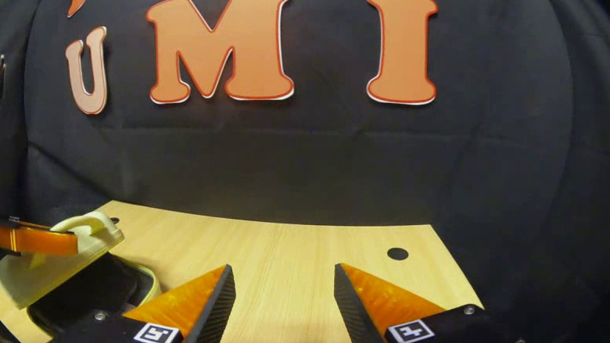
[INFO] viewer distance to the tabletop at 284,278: 0.467 metres
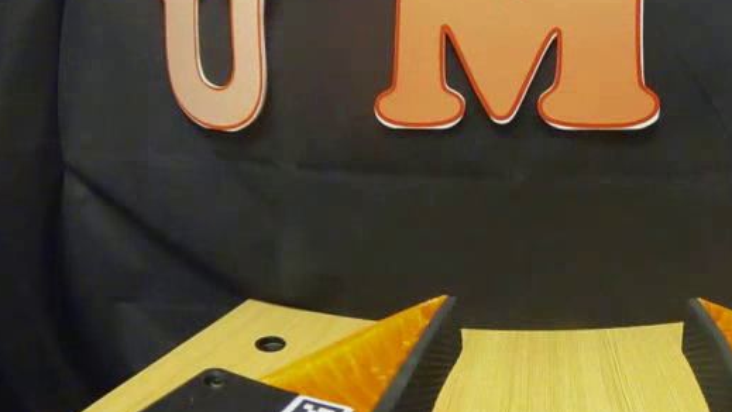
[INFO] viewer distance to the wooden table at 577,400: 0.536 metres
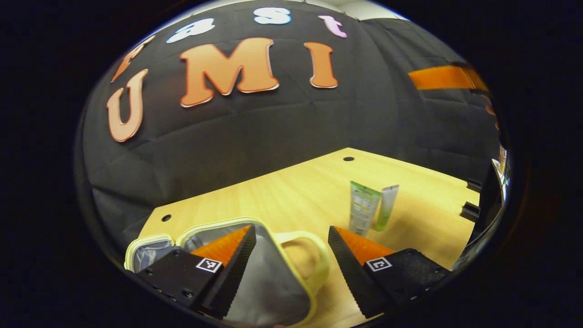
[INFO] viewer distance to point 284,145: 0.639 metres
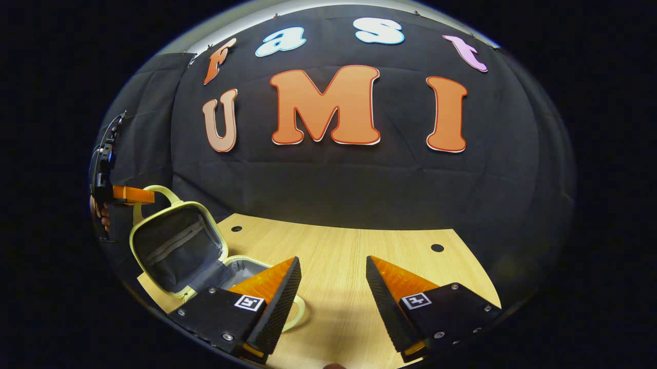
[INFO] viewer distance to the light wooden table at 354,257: 0.481 metres
